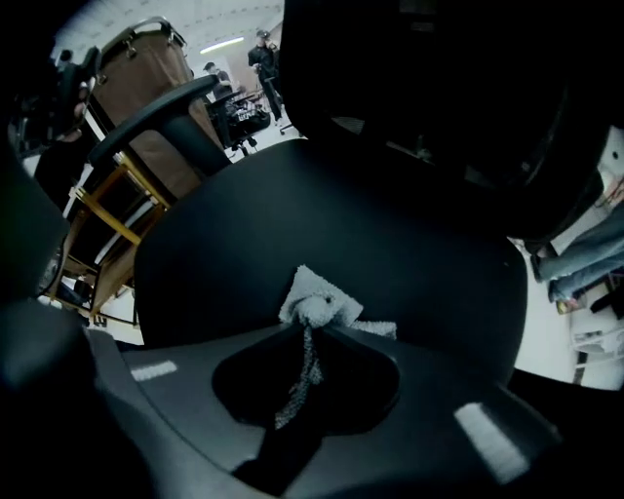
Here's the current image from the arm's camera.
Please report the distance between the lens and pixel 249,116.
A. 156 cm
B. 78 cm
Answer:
B
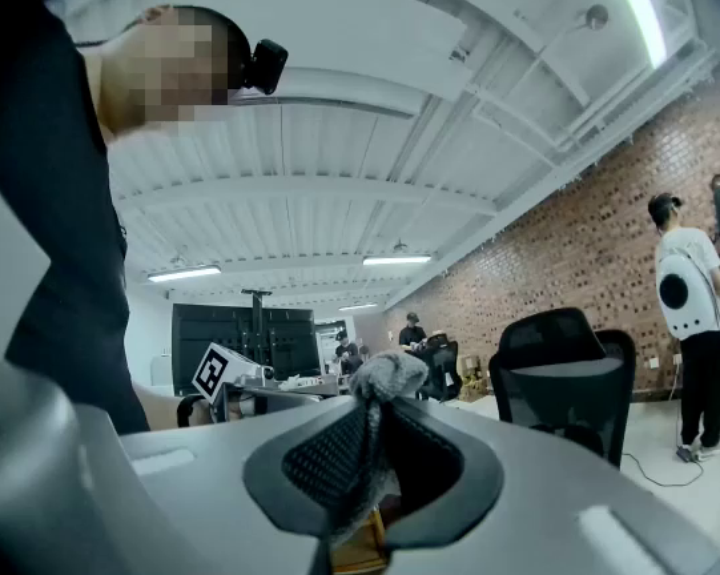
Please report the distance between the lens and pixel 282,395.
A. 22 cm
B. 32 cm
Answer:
A
